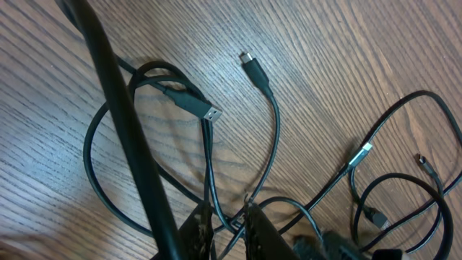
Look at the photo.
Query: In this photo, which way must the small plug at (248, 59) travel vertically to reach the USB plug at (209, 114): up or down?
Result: Down.
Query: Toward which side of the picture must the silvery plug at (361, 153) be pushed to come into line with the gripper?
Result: Left.
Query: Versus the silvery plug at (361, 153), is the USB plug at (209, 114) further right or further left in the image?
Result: Left.
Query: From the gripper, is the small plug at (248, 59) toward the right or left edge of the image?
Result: Right.
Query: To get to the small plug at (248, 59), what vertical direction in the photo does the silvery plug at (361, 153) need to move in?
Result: Up.
